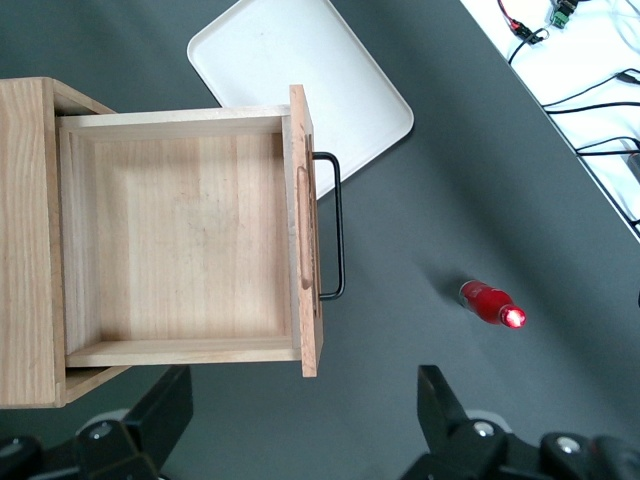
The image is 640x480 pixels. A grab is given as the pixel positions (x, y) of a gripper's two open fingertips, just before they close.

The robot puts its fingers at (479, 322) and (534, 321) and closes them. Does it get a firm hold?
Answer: Yes

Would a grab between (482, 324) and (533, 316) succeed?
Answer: Yes

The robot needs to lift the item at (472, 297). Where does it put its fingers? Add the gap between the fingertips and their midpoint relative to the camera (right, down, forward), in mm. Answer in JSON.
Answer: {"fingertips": [[480, 320], [529, 298]], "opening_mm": 71, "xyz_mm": [246, 95, 523]}

